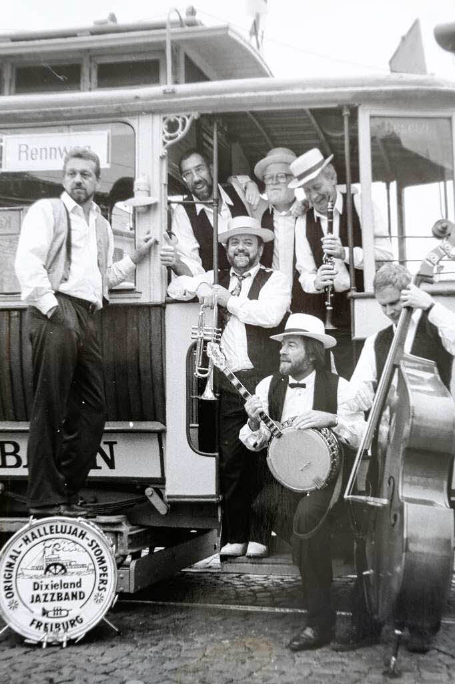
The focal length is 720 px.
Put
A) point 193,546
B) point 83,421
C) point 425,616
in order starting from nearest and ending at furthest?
point 425,616 < point 83,421 < point 193,546

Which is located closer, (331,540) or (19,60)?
(331,540)

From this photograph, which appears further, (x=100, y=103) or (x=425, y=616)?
(x=100, y=103)

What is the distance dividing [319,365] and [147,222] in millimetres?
1231

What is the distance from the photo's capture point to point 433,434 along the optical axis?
10.6ft

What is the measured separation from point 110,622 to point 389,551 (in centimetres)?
169

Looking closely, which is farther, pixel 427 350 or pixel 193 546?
pixel 193 546

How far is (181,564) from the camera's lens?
453 centimetres

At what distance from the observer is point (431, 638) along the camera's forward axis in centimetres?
336

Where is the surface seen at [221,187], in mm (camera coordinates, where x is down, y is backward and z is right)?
(-873, -4098, -32)

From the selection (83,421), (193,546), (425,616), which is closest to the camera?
(425,616)

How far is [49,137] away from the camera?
160 inches

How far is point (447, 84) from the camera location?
375 centimetres

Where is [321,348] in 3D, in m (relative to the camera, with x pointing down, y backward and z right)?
(0.03, -3.83, 0.50)

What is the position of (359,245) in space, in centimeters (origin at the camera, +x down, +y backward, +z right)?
(-51, -386, 70)

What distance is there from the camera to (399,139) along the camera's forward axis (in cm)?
383

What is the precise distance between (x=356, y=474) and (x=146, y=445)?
119 cm

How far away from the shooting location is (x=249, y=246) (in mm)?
4000

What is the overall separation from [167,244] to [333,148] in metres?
1.06

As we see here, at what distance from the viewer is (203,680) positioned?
10.7ft

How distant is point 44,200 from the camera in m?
3.99

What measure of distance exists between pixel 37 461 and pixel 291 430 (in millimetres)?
1357

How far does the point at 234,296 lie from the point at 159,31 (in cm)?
186
